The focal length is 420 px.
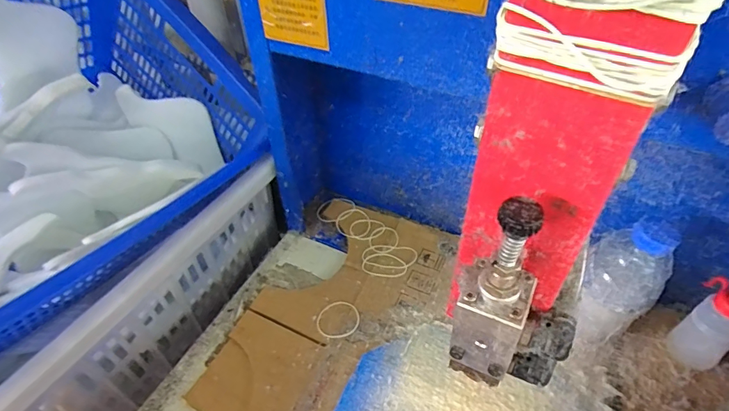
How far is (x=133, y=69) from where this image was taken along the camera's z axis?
2.475ft

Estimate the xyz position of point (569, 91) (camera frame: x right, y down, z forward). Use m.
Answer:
(0.077, -0.043, 0.159)

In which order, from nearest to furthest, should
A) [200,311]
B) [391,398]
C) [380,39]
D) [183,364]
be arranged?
1. [380,39]
2. [391,398]
3. [183,364]
4. [200,311]

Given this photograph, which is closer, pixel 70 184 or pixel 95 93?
pixel 70 184

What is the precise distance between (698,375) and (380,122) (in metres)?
0.499

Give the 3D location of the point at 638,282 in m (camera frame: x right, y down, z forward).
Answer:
(0.292, 0.082, 0.450)

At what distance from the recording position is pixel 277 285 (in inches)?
24.52

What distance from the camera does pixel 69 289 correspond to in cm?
51.5

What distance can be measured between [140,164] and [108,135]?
0.113m

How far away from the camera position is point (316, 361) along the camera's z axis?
1.726 feet

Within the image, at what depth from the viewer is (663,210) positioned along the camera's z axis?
0.490 metres

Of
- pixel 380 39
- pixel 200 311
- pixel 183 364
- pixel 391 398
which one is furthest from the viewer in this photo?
pixel 200 311

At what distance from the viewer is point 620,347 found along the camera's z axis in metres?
0.526

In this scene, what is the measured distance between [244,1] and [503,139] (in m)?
0.362

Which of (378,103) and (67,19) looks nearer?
(378,103)

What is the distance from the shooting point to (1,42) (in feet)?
1.923

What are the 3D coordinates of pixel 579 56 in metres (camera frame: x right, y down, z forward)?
(0.074, -0.052, 0.146)

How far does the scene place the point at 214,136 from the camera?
0.725 m

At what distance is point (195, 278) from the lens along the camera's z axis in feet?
2.094

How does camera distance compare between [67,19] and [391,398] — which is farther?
[67,19]

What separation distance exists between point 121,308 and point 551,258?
0.450 m

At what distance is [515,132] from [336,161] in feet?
1.746

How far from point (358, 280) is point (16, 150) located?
0.446 m
